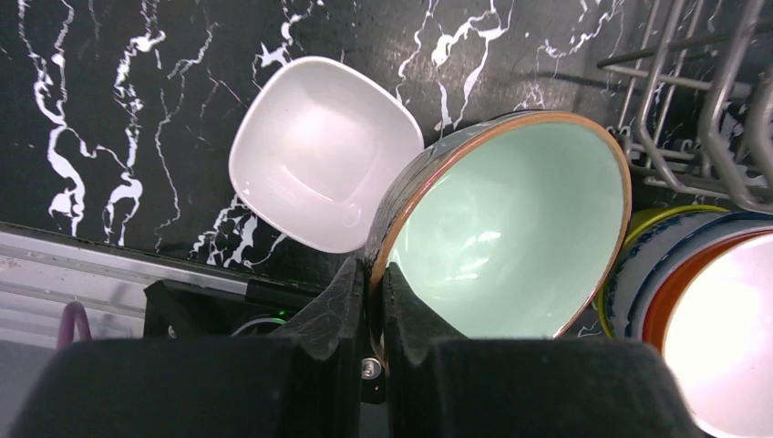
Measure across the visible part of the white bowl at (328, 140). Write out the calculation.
Actual size ≈ 10.3 cm
Opposite edges: (275, 227), (366, 78)
Size in the image = √((366 - 275)² + (227 - 78)²) = 175 px
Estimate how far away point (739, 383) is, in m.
0.209
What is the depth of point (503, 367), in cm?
3.2
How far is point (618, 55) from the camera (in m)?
0.268
